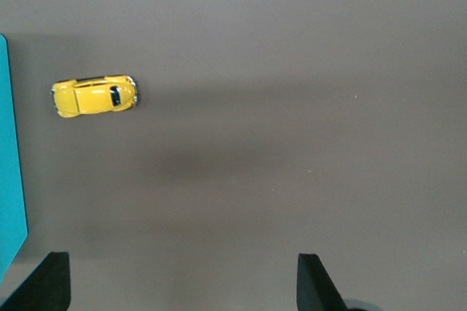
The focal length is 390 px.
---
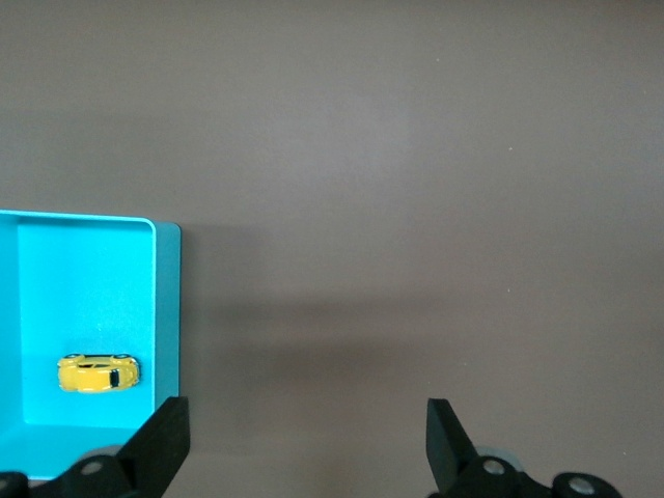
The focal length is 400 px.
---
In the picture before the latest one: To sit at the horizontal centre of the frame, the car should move right.
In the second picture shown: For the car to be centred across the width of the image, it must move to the right.
